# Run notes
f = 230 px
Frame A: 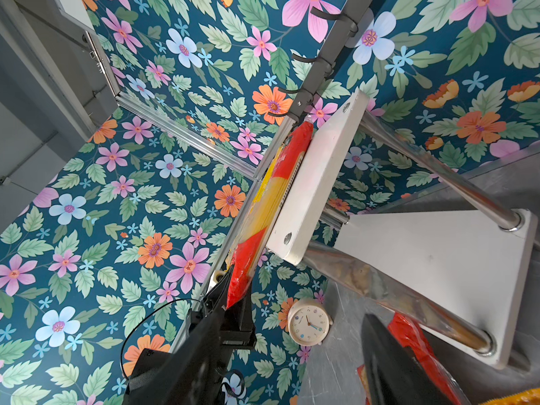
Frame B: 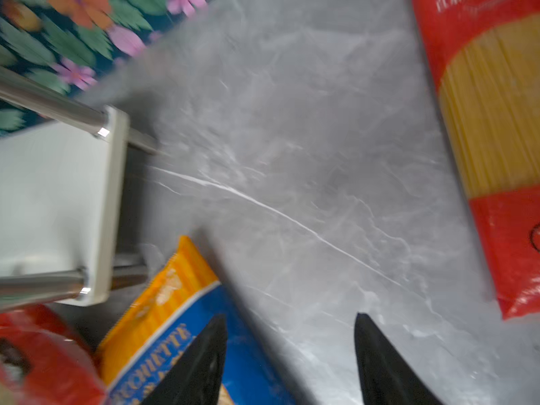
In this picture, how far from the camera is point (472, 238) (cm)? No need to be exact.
16 centimeters
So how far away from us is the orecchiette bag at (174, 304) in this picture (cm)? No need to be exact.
22 centimeters
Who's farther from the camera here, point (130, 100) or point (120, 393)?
Point (130, 100)
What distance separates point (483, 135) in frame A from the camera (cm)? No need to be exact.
41 centimeters
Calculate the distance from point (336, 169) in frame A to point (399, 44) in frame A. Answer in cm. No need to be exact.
29 centimeters
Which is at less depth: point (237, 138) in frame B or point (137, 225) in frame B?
Point (237, 138) in frame B
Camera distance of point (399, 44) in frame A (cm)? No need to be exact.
36 centimeters
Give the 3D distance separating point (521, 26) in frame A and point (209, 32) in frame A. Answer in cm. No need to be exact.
52 centimeters
